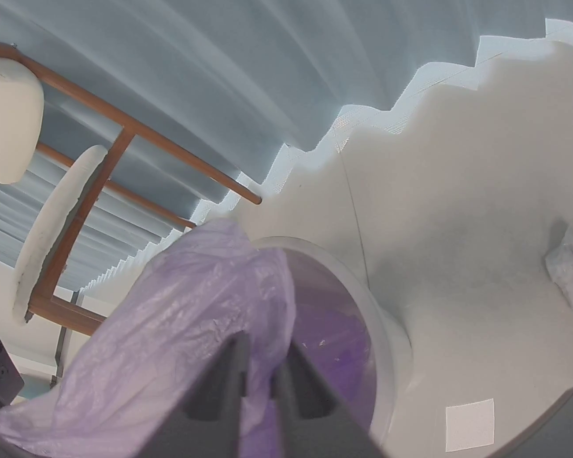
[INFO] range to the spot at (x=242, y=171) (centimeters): 59.4
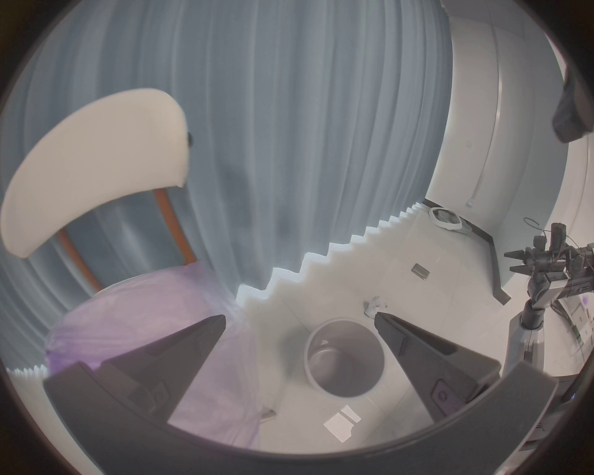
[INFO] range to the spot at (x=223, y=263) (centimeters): 57.0
